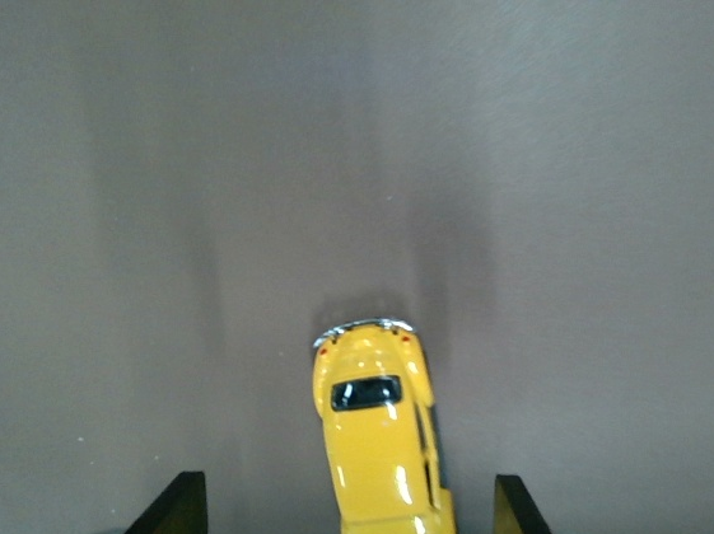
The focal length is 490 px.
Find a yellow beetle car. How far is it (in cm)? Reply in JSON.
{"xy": [374, 399], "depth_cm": 17.9}
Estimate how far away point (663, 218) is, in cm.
19.8
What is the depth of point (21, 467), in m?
0.23
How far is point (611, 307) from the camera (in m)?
0.20
